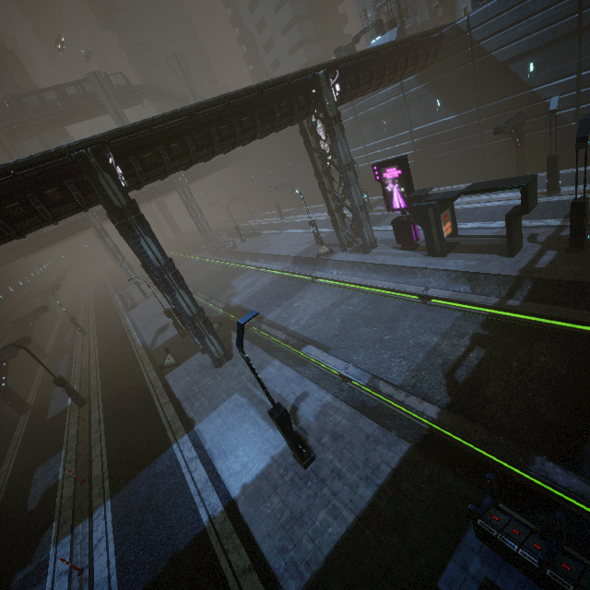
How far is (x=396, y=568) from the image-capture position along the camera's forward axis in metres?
6.86

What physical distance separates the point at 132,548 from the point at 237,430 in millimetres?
4811

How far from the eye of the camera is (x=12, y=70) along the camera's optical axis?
6100 cm

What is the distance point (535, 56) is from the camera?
19828 millimetres

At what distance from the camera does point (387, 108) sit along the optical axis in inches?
1139

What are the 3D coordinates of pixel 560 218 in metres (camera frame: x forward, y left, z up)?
(16.56, -14.93, 4.32)

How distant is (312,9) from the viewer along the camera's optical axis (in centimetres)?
4797

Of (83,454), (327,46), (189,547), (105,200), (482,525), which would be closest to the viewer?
(482,525)

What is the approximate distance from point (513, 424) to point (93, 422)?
67.7 feet

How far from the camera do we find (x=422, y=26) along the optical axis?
1377 inches

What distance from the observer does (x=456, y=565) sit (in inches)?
257

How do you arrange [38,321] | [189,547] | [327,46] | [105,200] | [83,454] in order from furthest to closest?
1. [327,46]
2. [38,321]
3. [83,454]
4. [105,200]
5. [189,547]

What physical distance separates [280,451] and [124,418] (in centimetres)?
1056

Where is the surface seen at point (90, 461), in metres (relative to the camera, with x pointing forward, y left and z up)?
(14.41, 9.97, -8.13)

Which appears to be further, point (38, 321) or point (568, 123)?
point (38, 321)

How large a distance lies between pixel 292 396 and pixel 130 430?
9090mm

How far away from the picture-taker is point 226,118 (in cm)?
1465

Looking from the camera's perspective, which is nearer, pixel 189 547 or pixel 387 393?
pixel 189 547

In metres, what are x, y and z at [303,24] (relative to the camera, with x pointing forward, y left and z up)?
(47.47, -1.41, 43.54)

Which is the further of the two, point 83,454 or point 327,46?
point 327,46

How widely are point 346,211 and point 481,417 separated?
29110mm

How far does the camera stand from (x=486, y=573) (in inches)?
246

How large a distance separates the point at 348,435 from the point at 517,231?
13.2 metres
